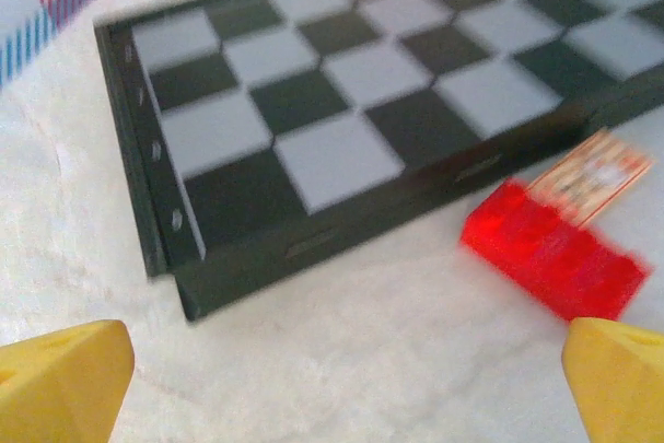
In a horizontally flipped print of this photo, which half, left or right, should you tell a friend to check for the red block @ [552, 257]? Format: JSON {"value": "left"}
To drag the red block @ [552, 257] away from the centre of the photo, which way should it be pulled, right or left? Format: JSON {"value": "right"}
